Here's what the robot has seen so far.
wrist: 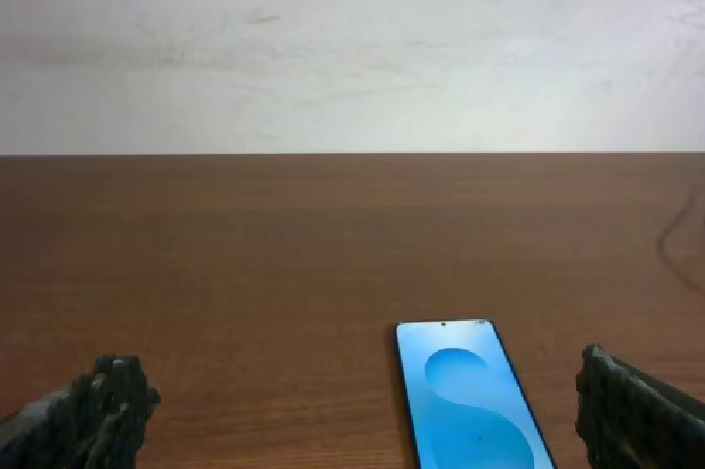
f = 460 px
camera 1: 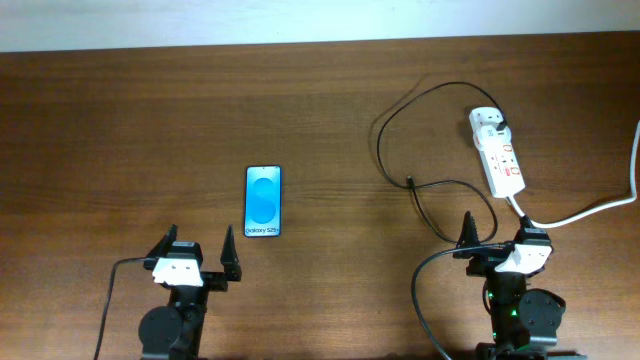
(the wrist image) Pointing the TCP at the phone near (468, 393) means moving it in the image down.
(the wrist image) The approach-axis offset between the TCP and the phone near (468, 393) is 14.3 cm.
